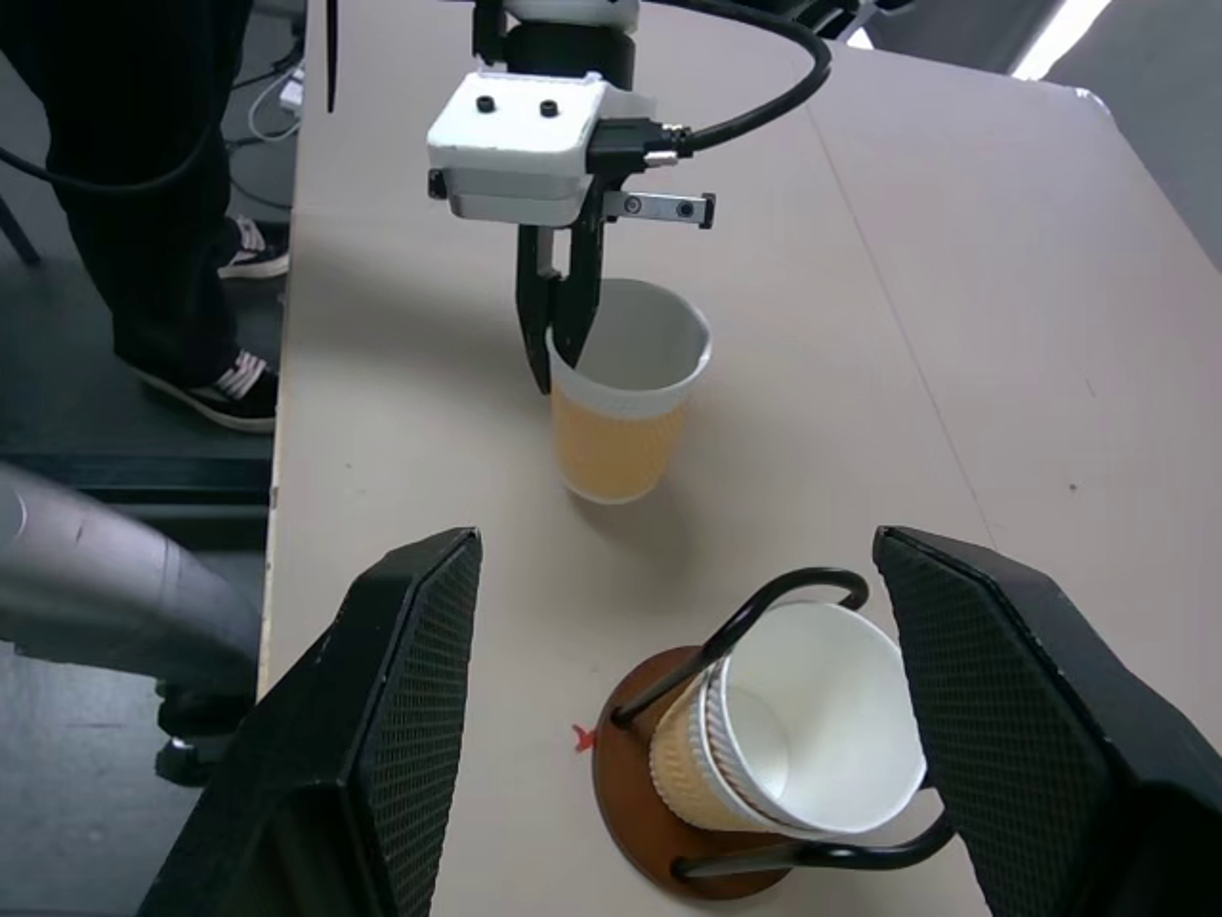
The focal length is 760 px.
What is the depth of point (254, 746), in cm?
6.3
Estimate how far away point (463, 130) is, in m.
0.226
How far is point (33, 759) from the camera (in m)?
0.888
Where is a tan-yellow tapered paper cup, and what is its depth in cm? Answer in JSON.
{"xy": [627, 411], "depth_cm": 31.7}
